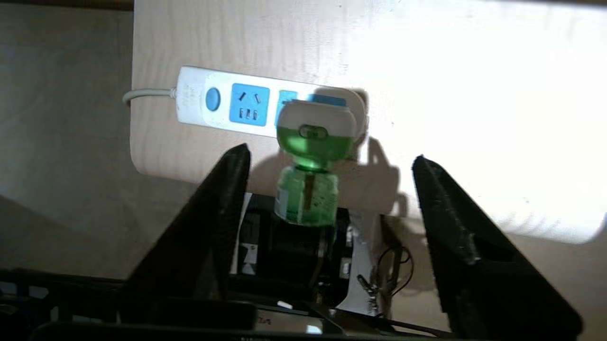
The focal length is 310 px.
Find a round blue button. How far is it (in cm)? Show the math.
Position in the image: (211, 100)
Edges: (212, 87), (212, 111)
Span in the image = 111 - 87 = 24 px
Real span ≈ 2.2 cm
Depth = focal length · real span / span in the image = 310 · 2.2 / 24 = 28.4 cm
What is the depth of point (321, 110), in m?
0.208
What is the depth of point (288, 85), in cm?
27.6
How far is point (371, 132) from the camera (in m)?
0.286
